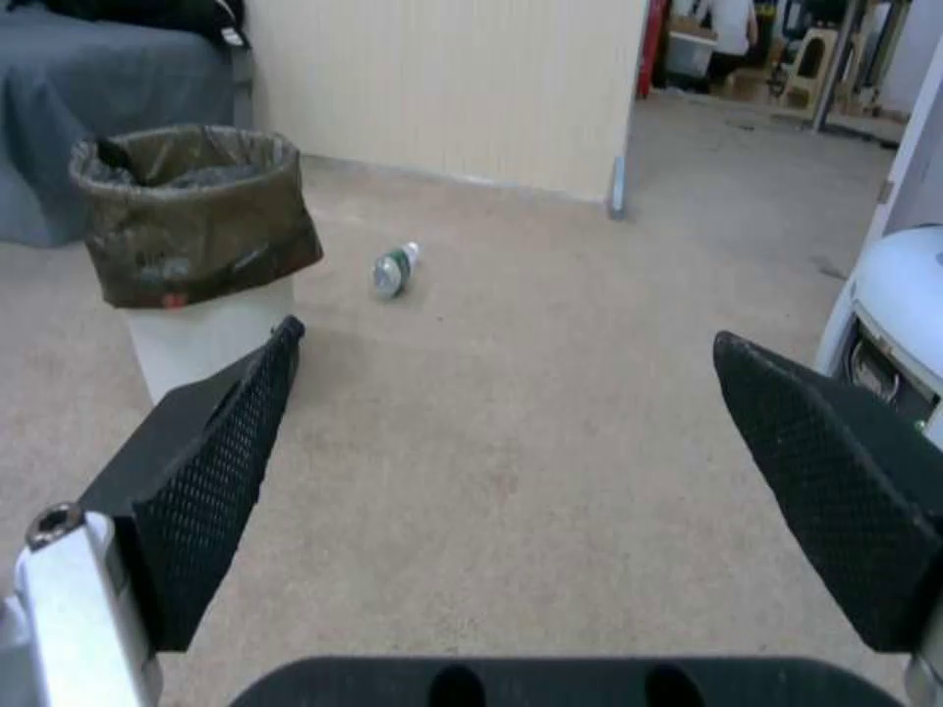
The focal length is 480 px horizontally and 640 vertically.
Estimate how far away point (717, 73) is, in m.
4.357
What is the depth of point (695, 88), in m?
3.753
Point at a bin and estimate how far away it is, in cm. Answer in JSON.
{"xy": [192, 249], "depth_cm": 51.1}
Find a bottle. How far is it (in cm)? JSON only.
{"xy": [396, 271], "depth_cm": 91.0}
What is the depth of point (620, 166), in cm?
143.4
